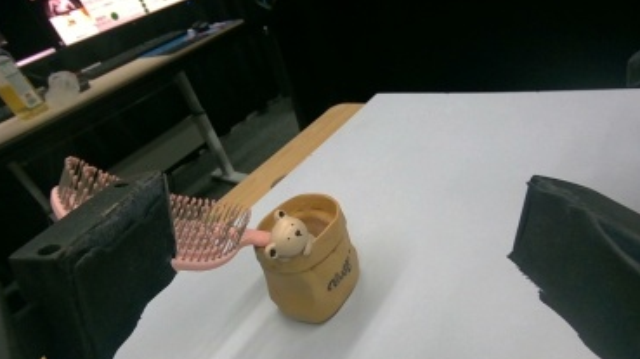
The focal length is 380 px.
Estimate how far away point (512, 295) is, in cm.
28.3
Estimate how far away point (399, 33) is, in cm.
121.6
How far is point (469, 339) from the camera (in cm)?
26.6
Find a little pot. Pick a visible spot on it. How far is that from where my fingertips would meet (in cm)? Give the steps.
Where the fingertips would meet: at (350, 211), depth ≈ 11.2 cm
Little pot: at (309, 273), depth ≈ 28.4 cm
Forward = object depth - fingertip depth = 28.4 - 11.2 = 17.2 cm
Right of the fingertips ≈ -1.6 cm
Down from the fingertips ≈ 4.9 cm
Distance = √(forward² + right² + down²) = √(17.2² + (-1.6)² + 4.9²) = 18.0 cm
